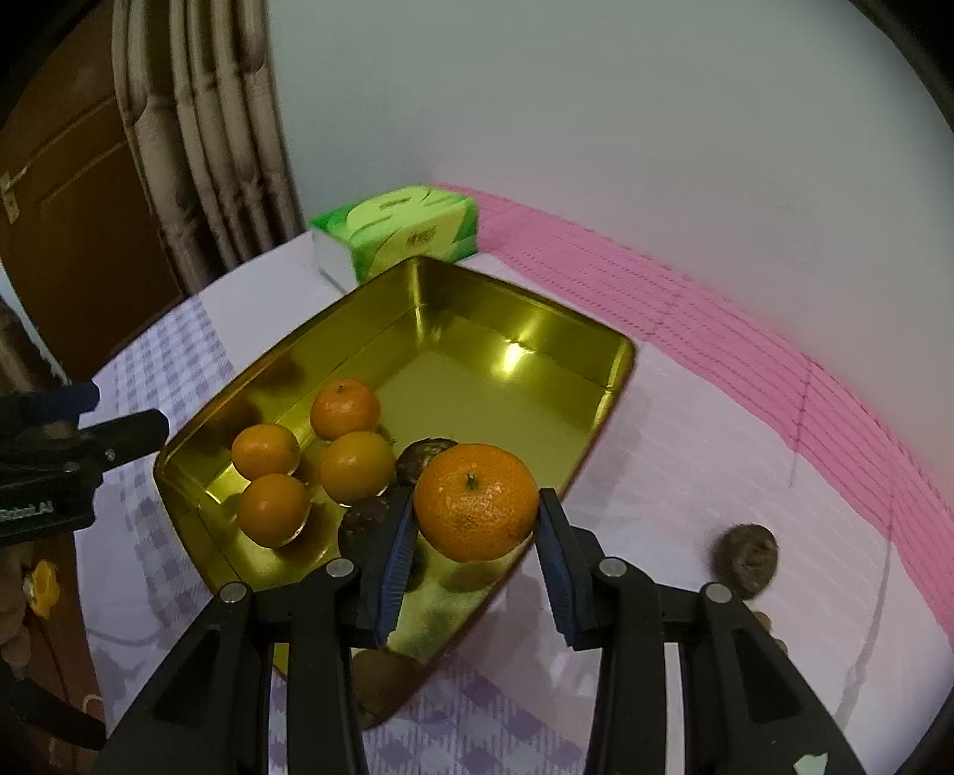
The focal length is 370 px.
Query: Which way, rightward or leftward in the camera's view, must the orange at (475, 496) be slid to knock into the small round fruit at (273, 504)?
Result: leftward
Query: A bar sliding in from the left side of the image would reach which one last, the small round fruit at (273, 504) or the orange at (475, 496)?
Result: the orange
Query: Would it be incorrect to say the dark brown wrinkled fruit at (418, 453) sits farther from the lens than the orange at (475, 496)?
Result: no
